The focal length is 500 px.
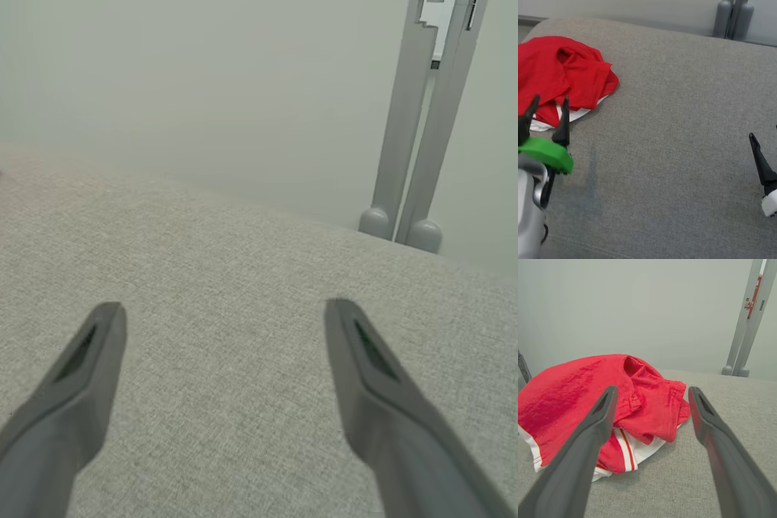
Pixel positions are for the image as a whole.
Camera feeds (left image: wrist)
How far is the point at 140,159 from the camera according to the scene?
864 millimetres

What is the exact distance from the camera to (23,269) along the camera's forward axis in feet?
0.979

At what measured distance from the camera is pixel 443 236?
27.08 inches

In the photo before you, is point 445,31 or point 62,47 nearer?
point 445,31

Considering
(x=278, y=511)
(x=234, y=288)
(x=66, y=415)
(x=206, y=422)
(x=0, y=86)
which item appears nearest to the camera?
(x=66, y=415)

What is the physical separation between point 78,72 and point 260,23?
35.8 centimetres

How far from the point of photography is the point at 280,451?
0.657 ft

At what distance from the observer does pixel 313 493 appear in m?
0.186

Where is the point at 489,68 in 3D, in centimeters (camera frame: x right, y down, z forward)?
(24.8, -20.7, 57.4)

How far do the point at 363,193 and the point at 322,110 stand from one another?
0.416ft

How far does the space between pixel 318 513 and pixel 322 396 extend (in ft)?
0.182

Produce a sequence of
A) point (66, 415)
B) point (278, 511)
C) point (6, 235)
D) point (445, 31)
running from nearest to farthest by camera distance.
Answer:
point (66, 415) < point (278, 511) < point (6, 235) < point (445, 31)

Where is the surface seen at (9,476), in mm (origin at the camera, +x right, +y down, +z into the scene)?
(-33, 29, 62)

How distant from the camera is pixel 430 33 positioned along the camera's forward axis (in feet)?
1.920

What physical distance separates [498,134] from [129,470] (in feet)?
1.861

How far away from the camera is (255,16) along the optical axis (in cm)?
66.4

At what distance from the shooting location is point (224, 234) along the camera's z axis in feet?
1.163

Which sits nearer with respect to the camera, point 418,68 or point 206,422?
point 206,422

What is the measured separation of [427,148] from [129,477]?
1.874 ft

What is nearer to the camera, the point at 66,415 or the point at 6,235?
the point at 66,415

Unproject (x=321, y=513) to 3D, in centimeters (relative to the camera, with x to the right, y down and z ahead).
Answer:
(2.2, 9.2, 17.9)

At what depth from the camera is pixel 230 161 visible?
78.1cm

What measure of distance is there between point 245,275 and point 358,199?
0.442 m
